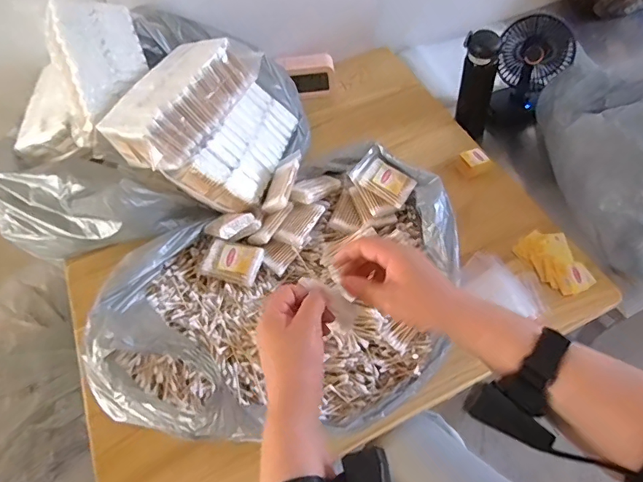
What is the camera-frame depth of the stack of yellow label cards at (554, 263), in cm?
73.9
